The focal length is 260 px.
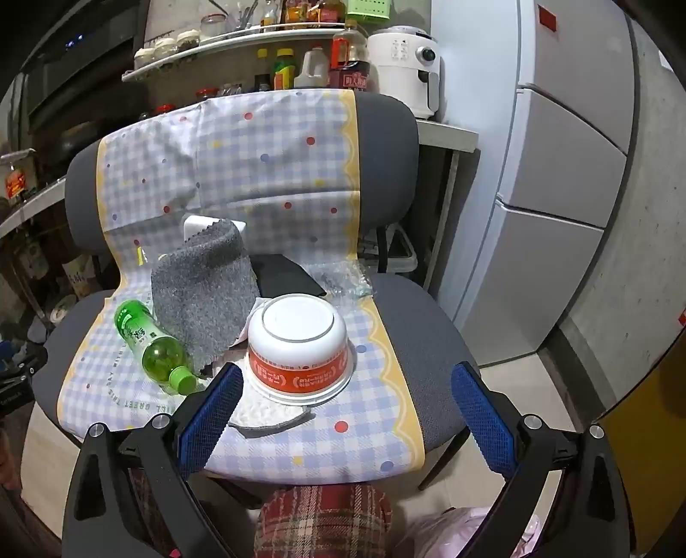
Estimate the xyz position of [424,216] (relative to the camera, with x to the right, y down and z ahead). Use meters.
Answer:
(0.232, -0.225, 0.736)

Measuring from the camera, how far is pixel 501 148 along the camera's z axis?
0.43 m

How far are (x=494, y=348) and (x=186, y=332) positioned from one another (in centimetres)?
89.1

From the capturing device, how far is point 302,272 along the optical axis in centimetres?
45.1

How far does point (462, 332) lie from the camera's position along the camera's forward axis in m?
0.70

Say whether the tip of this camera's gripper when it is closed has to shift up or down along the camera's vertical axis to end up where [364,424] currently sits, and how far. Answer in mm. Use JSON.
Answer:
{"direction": "down", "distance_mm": 114}

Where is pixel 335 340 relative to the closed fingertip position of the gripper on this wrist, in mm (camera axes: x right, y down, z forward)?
(-12, 16, 157)

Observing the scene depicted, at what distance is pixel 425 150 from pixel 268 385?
28.77 inches

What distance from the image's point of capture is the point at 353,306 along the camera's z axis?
17.35 inches

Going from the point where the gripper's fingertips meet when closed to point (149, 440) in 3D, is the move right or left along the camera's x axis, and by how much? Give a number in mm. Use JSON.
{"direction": "left", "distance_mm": 59}

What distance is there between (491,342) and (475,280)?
0.30 m

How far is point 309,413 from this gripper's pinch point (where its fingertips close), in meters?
0.19

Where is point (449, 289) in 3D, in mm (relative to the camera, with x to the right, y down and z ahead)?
(313, -8, 752)

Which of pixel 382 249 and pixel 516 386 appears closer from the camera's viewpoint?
pixel 382 249

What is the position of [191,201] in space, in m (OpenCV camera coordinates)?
(-0.290, -0.169, 0.413)

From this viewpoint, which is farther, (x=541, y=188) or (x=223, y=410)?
(x=541, y=188)

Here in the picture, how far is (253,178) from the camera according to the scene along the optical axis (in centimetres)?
41.3

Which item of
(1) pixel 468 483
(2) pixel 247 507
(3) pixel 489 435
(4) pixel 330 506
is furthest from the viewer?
(1) pixel 468 483

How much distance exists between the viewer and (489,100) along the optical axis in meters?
0.41

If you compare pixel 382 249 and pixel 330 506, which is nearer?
pixel 330 506

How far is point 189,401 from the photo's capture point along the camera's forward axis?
7.6 cm

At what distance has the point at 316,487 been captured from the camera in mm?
242

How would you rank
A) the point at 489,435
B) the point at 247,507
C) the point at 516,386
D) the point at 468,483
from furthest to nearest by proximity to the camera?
1. the point at 516,386
2. the point at 468,483
3. the point at 247,507
4. the point at 489,435

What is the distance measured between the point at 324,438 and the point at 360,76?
0.75 metres

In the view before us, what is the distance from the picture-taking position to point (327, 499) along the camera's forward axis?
0.23 metres

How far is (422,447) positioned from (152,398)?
34.7 cm

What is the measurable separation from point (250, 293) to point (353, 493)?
29.7cm
